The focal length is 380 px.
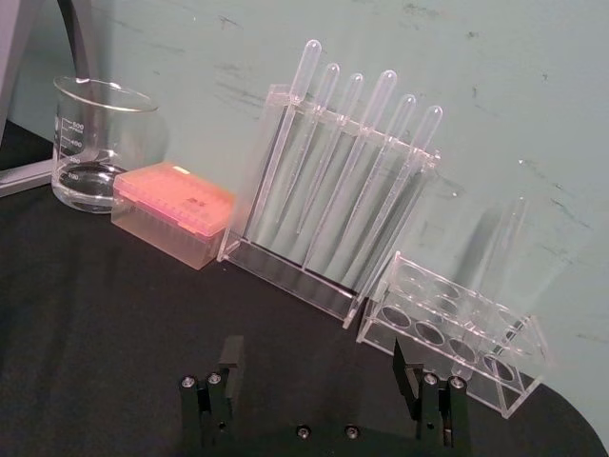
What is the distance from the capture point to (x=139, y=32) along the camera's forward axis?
40.8cm

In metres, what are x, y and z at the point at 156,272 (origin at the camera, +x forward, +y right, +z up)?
(0.348, -0.135, -0.041)

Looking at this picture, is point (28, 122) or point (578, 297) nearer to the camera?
point (578, 297)

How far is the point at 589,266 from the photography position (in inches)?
13.97

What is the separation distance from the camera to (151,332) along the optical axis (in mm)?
288

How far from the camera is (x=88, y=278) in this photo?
1.024 ft

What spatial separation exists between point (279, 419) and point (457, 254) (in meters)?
0.243

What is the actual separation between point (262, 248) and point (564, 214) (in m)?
0.310

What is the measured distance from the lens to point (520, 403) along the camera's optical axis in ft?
1.133

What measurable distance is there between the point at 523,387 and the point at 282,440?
366mm

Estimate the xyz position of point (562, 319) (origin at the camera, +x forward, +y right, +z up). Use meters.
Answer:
(0.381, 0.268, -0.093)

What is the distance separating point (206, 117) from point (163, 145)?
0.070m

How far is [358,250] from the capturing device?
0.417m

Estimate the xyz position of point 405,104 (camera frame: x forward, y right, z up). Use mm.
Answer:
(348, 97, 116)

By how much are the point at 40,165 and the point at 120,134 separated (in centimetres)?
12.3

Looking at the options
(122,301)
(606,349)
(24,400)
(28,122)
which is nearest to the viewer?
(24,400)

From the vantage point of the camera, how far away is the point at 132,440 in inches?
8.60

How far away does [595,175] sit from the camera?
0.327 metres

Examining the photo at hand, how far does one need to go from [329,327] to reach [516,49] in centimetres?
29.6

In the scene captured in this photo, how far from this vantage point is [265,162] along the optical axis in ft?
1.317

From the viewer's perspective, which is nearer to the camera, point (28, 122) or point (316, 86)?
point (316, 86)

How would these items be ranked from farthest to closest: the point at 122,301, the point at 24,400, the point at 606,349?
the point at 606,349
the point at 122,301
the point at 24,400
